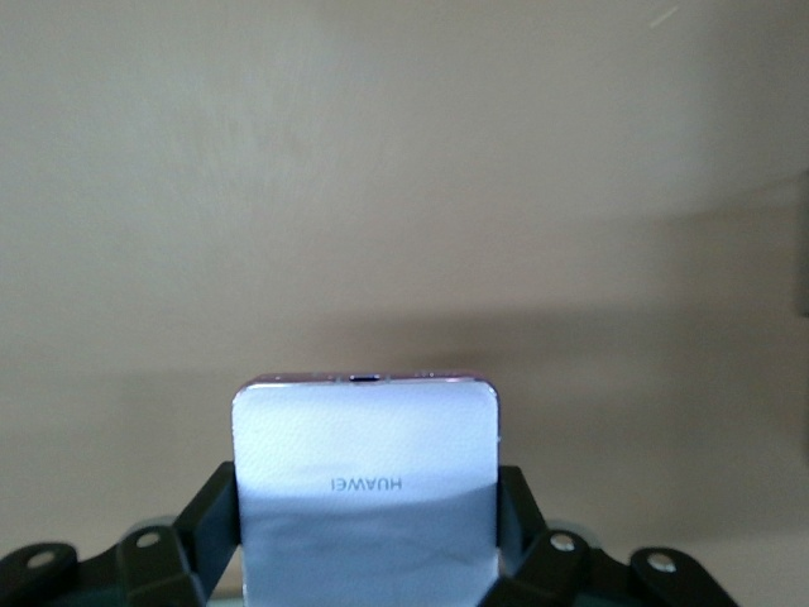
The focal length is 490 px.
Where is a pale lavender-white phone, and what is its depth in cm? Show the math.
Pixel: (367, 473)
Edges: (238, 489), (496, 489)
Apparent size = 496 − 238 = 258 px
True size ≈ 7.1 cm
Depth = focal length × true size / apparent size = 490 × 7.1 / 258 = 13.5 cm
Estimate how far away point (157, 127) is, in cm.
26.8
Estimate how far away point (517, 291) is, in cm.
29.2
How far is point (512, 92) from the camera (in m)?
0.28
